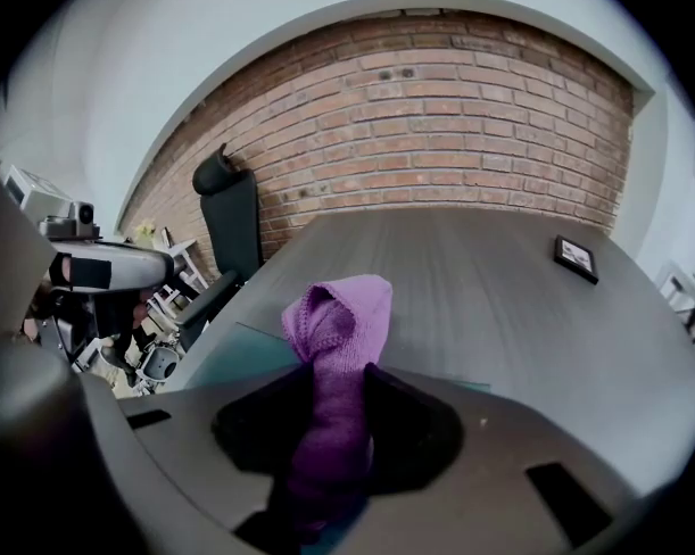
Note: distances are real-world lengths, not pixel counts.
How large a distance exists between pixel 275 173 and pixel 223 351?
69.9 cm

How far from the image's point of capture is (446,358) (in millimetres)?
165

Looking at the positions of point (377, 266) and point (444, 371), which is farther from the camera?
point (377, 266)

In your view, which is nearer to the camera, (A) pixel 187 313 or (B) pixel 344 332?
(B) pixel 344 332

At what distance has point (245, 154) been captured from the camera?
1.926 feet

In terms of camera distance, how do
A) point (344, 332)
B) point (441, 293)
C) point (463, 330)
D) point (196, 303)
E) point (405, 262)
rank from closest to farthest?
point (344, 332) < point (463, 330) < point (441, 293) < point (405, 262) < point (196, 303)

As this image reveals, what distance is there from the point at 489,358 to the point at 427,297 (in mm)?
116

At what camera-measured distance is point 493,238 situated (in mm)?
328

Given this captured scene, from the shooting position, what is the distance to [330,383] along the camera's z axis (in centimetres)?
8.3

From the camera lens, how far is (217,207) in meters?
0.663

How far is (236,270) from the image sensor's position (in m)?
0.753

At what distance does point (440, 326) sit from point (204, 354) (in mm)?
357

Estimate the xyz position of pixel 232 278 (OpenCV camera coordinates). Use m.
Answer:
(-0.345, 0.001, 0.456)

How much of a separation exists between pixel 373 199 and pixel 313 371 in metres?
0.638

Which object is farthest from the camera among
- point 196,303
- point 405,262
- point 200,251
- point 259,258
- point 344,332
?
point 200,251

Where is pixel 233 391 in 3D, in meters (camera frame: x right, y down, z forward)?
(-0.045, 0.045, 0.052)

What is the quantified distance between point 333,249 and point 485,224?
0.413 metres

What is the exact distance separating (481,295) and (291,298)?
1.005ft

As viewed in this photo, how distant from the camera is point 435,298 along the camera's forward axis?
9.20 inches

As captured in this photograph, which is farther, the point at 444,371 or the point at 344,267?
the point at 344,267

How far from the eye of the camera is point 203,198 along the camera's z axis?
68.2 cm

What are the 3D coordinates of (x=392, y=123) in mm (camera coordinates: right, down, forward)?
(148, -492, 432)

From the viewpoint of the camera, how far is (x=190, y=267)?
1.022m
